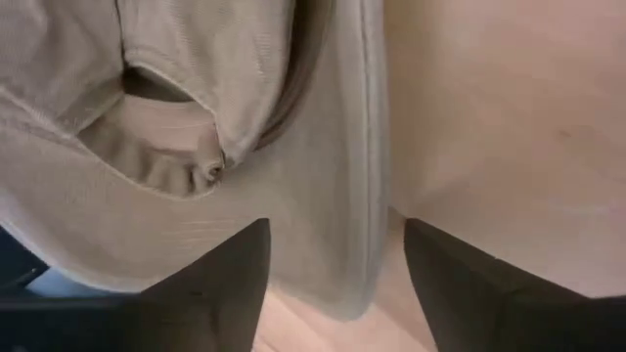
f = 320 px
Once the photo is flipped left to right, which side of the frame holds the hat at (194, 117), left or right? Right.
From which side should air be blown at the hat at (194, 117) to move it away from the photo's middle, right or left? Right.
